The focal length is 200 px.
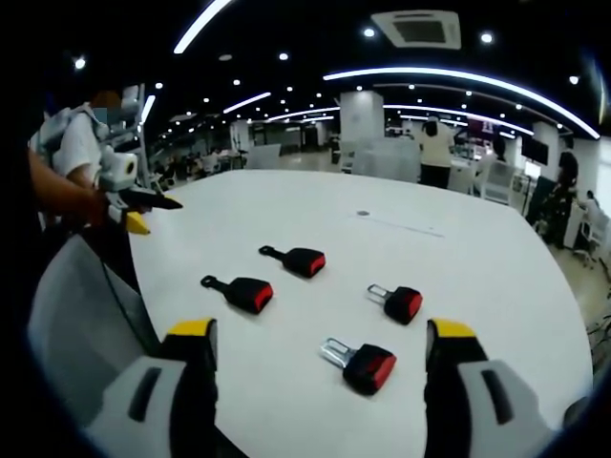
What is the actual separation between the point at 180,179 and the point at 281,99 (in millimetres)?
4102

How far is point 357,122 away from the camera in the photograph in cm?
510.8

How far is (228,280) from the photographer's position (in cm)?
35.1

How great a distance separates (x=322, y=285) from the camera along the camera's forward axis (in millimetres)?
331

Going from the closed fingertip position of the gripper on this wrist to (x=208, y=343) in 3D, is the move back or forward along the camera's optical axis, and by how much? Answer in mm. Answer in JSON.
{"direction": "back", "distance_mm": 69}

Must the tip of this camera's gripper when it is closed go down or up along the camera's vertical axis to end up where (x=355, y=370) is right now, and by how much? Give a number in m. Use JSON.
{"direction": "down", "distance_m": 0.079}

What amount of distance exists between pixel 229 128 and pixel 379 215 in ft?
22.925

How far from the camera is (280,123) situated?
591.7cm

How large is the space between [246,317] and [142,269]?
1.164ft

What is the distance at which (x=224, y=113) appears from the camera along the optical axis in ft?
17.934

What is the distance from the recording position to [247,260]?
410 mm

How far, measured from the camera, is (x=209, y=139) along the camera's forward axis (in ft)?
18.064

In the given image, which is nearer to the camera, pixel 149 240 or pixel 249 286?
pixel 249 286

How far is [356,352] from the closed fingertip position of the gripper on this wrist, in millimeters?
110

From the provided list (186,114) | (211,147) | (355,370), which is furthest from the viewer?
(211,147)

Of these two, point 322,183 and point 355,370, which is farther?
point 322,183

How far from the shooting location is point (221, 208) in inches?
29.34

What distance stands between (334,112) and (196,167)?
15.118 ft

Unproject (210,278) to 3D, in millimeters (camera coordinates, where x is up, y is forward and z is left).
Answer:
(-87, 349, 201)

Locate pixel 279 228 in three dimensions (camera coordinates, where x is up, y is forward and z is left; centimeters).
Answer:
(1.4, 54.2, 9.4)

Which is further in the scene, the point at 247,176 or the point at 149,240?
the point at 247,176

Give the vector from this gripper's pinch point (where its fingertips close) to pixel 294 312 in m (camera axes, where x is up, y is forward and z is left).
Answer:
(-0.055, 0.155, 0.033)

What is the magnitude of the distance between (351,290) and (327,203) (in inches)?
17.66

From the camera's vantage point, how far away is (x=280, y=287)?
0.331 metres

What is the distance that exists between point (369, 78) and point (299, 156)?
126.83 inches

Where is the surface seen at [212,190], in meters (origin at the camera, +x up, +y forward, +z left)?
(0.263, 1.096, 0.616)

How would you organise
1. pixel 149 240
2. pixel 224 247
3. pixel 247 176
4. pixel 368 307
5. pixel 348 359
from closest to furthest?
pixel 348 359, pixel 368 307, pixel 224 247, pixel 149 240, pixel 247 176
